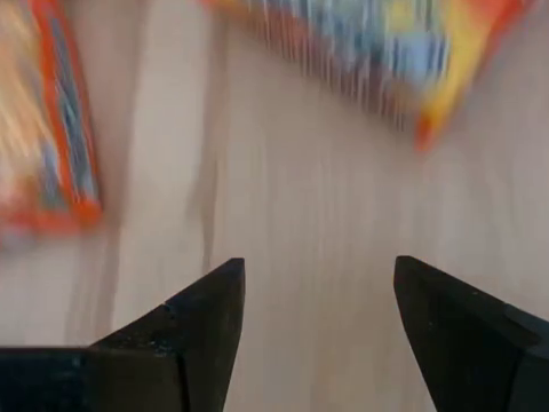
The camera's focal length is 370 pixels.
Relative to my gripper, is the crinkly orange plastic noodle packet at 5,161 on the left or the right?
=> My answer: left.
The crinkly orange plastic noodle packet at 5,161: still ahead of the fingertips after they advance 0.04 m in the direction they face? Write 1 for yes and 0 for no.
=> 1
